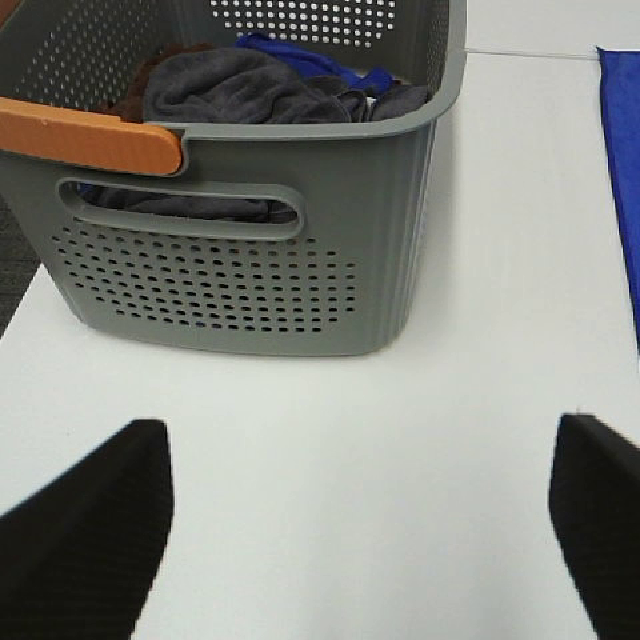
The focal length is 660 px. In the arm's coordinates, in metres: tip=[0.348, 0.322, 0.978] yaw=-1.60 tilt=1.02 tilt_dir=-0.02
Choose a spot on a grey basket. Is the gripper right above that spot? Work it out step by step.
Grey basket: pixel (316, 286)
Going straight down, the gripper lands: below the picture
Offset right in the picture ≈ -0.022 m
Offset up in the picture ≈ 0.178 m
Picture right, in the arm's axes = (cos(yaw), sin(yaw)) = (cos(-1.60), sin(-1.60)) = (-0.029, -1.000)
Picture up, in the arm's axes = (-sin(yaw), cos(yaw)) = (1.000, -0.029)
Move = offset right × picture right + offset up × picture up = -0.022 × (-0.029, -1.000) + 0.178 × (1.000, -0.029) = (0.179, 0.017) m
New position = tip + move = (0.348, 0.322) + (0.179, 0.017) = (0.527, 0.339) m
Distance to move = √(0.179² + 0.017²) = 0.180 m
Lined up (within 0.02 m)? 0.180 ≥ 0.02, so no
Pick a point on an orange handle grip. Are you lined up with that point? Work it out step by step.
Orange handle grip: pixel (59, 134)
Going straight down, the gripper lands: below the picture
Offset right in the picture ≈ -0.129 m
Offset up in the picture ≈ 0.178 m
Picture right, in the arm's axes = (cos(yaw), sin(yaw)) = (cos(-1.60), sin(-1.60)) = (-0.029, -1.000)
Picture up, in the arm's axes = (-sin(yaw), cos(yaw)) = (1.000, -0.029)
Move = offset right × picture right + offset up × picture up = -0.129 × (-0.029, -1.000) + 0.178 × (1.000, -0.029) = (0.182, 0.124) m
New position = tip + move = (0.348, 0.322) + (0.182, 0.124) = (0.530, 0.446) m
Distance to move = √(0.182² + 0.124²) = 0.220 m
Lined up (within 0.02 m)? 0.220 ≥ 0.02, so no
